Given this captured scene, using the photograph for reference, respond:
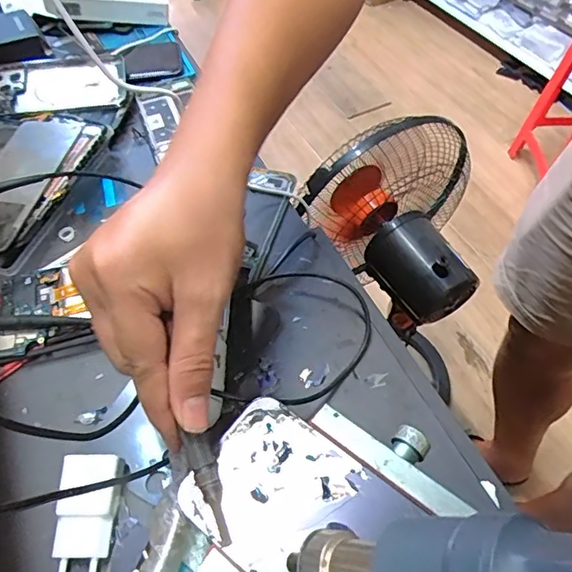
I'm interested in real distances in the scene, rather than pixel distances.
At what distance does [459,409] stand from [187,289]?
3.442 ft

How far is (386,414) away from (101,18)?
24.01 inches

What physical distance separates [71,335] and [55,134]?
0.712 feet

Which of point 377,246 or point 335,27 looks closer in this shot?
point 335,27

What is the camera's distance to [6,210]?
431 millimetres

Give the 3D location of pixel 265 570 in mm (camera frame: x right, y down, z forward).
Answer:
(-10, 135, 241)

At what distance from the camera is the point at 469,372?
1194mm

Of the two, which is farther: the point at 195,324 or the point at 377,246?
the point at 377,246

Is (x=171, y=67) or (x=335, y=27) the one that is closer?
(x=335, y=27)

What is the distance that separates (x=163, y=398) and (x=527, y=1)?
6.904ft

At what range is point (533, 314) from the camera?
65.5cm

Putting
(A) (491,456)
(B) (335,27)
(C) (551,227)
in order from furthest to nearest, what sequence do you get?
1. (A) (491,456)
2. (C) (551,227)
3. (B) (335,27)

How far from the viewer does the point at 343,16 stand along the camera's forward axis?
362mm

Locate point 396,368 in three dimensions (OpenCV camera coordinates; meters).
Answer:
(0.082, 0.062, 0.378)

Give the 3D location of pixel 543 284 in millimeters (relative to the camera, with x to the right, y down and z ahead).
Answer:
(308, -2, 610)

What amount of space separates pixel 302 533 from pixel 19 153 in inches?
16.57

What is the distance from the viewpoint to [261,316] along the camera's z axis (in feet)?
1.315

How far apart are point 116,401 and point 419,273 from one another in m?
0.492

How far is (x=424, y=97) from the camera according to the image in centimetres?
180.4

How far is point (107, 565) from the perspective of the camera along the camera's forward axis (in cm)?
30.0

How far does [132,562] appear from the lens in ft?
0.987

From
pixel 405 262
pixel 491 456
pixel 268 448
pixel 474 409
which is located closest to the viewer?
pixel 268 448

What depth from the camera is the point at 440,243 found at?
730 millimetres
